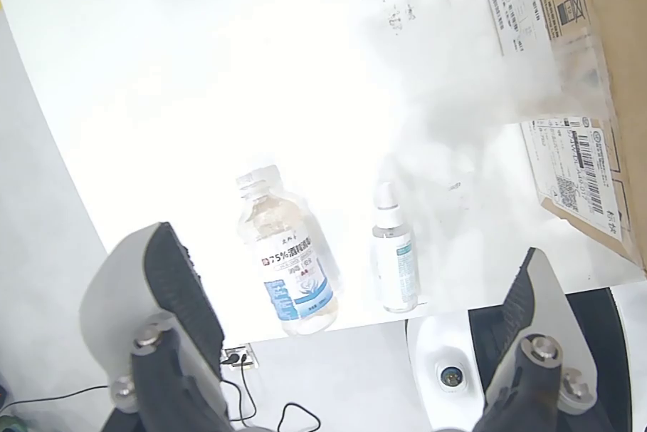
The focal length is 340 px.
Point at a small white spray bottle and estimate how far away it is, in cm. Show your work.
Location: (396, 261)
Endpoints: (386, 181), (401, 312)
Size in the image = √((401 - 386)² + (312 - 181)²) = 132 px
Physical size ≈ 13.8 cm
Depth = focal length × physical size / size in the image = 340 × 13.8 / 132 = 35.5 cm
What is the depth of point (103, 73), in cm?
34.8
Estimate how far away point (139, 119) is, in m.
0.361
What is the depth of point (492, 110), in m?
0.323
